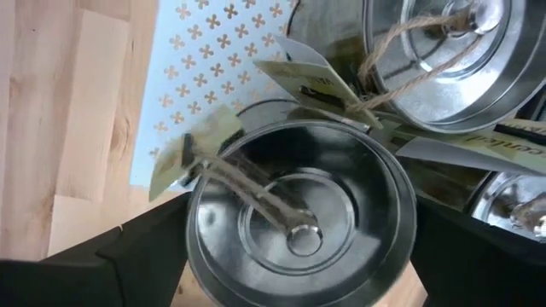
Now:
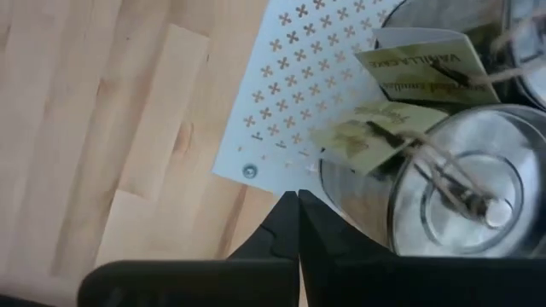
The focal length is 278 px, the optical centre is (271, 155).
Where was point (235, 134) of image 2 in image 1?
[146, 142]
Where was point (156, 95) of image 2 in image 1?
[80, 91]
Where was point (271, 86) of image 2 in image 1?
[177, 88]
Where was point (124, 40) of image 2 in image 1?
[29, 32]
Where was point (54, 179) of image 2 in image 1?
out of view
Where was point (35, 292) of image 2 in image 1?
out of view
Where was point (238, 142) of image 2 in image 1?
[150, 151]
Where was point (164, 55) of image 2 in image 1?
[81, 46]
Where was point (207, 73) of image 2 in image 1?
[134, 63]
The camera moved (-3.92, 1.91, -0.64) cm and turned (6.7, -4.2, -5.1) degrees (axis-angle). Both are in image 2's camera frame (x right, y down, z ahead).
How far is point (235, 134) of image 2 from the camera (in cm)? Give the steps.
Match in image 1: (146, 142)
Lens distortion: small
With the camera's turn undone = (146, 142) rotated by (-6.7, 4.2, 5.1) degrees = (170, 165)
Parallax in x = 170 - 235 = -65 px
Pixels from centre = 170 - 271 = -101 px
Depth = (focal length * move right - pixels from centre * move ahead) / parallax = (278 * (-3.92) - (-101) * (-0.64)) / (-65) = (-1089.76 - 64.64) / (-65) = -1154.4 / (-65) = 17.8 cm
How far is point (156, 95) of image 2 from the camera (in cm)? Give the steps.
Match in image 1: (80, 91)
Lens distortion: small
With the camera's turn undone = (80, 91) rotated by (-6.7, 4.2, 5.1) degrees = (117, 112)
Parallax in x = 117 - 156 = -39 px
Pixels from centre = 117 - 271 = -154 px
Depth = (focal length * move right - pixels from centre * move ahead) / parallax = (278 * (-3.92) - (-154) * (-0.64)) / (-39) = (-1089.76 - 98.56) / (-39) = -1188.32 / (-39) = 30.5 cm
